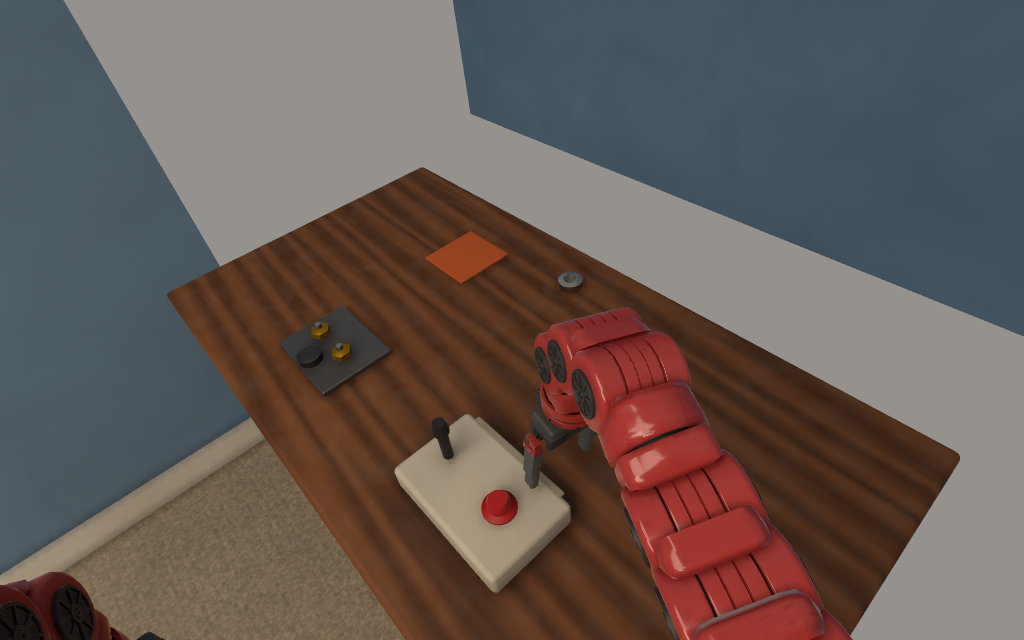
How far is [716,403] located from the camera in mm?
867

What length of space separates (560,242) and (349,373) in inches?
20.56

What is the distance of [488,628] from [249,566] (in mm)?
1189

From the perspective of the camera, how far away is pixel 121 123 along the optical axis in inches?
48.62

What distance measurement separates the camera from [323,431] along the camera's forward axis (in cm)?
90.4

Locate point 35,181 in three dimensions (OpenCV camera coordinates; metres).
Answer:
(-1.008, -0.293, 1.182)

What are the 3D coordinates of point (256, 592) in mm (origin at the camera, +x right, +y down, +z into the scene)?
(-692, 738, 1512)

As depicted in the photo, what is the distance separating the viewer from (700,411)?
0.42 metres

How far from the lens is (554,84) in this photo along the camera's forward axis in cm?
289.8

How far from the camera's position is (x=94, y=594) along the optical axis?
1554 millimetres

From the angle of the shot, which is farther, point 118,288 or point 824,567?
point 118,288

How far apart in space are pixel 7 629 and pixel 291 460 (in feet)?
1.92

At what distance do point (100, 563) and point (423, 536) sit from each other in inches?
56.47

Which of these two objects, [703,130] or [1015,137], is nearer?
[1015,137]

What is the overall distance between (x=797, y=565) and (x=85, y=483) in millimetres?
1865

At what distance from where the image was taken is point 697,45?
86.51 inches

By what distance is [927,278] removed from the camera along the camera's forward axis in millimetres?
2007

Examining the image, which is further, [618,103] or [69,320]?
[618,103]

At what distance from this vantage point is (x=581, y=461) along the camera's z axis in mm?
817

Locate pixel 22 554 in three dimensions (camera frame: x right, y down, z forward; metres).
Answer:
(-1.351, 0.647, 1.542)

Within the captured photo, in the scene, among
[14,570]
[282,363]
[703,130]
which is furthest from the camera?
[703,130]

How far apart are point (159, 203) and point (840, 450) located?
1.51m

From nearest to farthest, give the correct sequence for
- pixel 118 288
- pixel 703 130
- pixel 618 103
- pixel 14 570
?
pixel 118 288 → pixel 14 570 → pixel 703 130 → pixel 618 103
